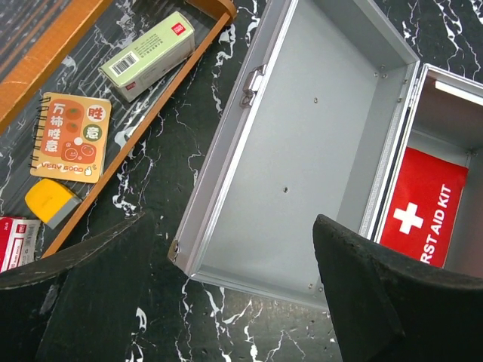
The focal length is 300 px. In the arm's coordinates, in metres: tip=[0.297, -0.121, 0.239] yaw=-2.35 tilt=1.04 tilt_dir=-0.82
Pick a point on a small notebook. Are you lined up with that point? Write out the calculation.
Small notebook: pixel (71, 136)
Where the gripper would land if it went straight down: (226, 224)
Error right in the picture: about -0.186 m
Error up in the picture: about 0.109 m
Picture right, in the arm's axes = (cos(yaw), sin(yaw)) = (cos(-2.35), sin(-2.35)) = (-0.703, -0.711)
Picture up, in the arm's axes = (-sin(yaw), cos(yaw)) = (0.711, -0.703)
Move = error right * picture right + error up * picture up = -0.186 * (-0.703, -0.711) + 0.109 * (0.711, -0.703) = (0.208, 0.056) m
Target = tip + move = (0.297, -0.121) + (0.208, 0.056) = (0.505, -0.065) m
Distance to move = sqrt(0.208^2 + 0.056^2) = 0.215 m
Lined up (within 0.02 m)? 0.215 >= 0.02, so no
